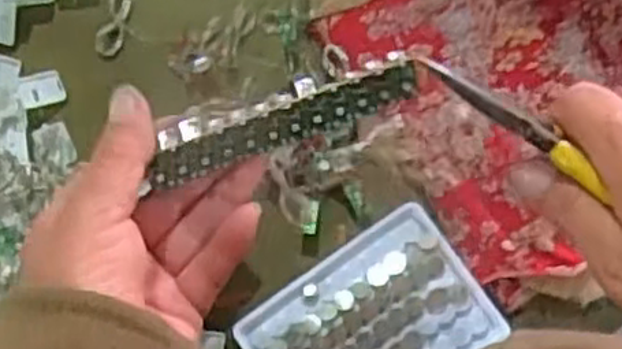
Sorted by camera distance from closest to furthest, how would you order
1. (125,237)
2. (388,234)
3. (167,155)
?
(125,237) → (167,155) → (388,234)

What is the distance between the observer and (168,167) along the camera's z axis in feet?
1.250

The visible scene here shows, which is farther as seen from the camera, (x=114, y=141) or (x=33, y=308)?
(x=114, y=141)

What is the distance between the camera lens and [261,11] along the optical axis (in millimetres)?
559

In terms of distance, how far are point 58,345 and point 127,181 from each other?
73 mm

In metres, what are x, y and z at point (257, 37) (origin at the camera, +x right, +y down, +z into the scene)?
(-0.032, -0.082, 0.555)

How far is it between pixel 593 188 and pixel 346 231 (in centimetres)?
23.5

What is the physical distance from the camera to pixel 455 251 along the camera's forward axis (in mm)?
523

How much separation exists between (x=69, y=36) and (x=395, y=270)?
24.7cm

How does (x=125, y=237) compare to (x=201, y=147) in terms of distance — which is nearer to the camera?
(x=125, y=237)

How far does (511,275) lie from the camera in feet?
1.734

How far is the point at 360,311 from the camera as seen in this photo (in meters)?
0.519

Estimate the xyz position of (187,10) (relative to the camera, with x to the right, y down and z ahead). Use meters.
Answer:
(-0.075, -0.100, 0.565)

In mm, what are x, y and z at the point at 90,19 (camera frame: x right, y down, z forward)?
(-136, -95, 572)

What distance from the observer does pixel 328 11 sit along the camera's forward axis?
0.553 metres

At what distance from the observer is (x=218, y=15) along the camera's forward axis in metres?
0.559

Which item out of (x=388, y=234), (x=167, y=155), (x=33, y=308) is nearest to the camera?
(x=33, y=308)

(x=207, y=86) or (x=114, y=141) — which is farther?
(x=207, y=86)

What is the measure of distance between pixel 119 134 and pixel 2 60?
0.771ft

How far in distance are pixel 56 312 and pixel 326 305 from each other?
0.236 m

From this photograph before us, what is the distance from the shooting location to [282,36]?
554 millimetres

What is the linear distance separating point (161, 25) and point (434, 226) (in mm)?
205

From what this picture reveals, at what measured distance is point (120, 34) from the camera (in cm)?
56.4
